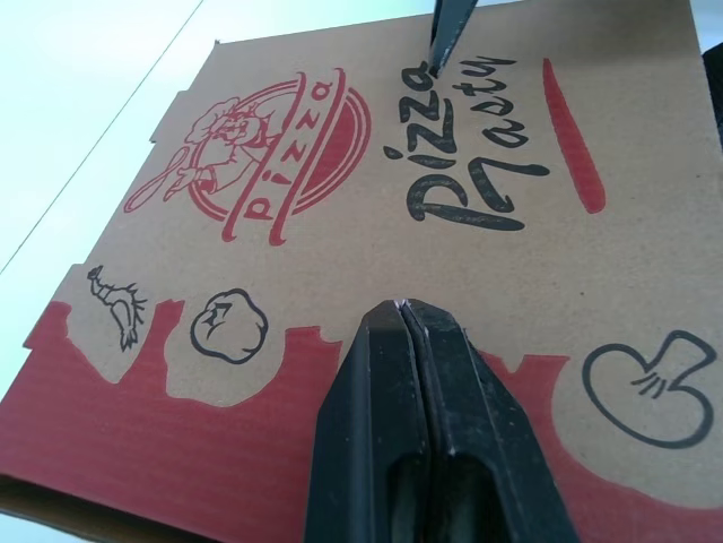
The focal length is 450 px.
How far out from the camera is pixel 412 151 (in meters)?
0.137

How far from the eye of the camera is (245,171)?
0.515ft

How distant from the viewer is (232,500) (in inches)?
3.62

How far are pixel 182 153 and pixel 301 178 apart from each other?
0.210 ft

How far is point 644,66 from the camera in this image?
12.8 cm

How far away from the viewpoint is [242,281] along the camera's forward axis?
12.9 cm

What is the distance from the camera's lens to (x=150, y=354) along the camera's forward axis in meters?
0.123

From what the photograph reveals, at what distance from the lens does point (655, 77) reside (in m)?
0.125

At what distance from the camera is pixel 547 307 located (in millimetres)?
98

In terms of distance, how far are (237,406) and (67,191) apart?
0.221 metres

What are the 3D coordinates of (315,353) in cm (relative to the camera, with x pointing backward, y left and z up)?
(-10.7, 1.1, -2.0)

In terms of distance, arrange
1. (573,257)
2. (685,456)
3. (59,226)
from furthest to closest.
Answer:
1. (59,226)
2. (573,257)
3. (685,456)

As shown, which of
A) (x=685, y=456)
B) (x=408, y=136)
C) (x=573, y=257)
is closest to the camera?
(x=685, y=456)

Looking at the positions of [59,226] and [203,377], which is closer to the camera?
[203,377]

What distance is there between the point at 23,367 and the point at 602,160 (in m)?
0.175

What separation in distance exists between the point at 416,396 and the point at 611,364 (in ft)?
0.157

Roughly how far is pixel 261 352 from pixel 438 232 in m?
0.055

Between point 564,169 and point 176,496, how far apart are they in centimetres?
12.3

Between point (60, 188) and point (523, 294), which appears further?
point (60, 188)

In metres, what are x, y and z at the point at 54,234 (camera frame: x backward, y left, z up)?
(-0.224, 0.157, 0.019)

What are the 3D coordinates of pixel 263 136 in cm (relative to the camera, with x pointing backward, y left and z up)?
(-16.6, 3.7, 5.0)

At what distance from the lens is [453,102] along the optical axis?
14.4 centimetres

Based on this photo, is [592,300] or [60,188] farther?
[60,188]
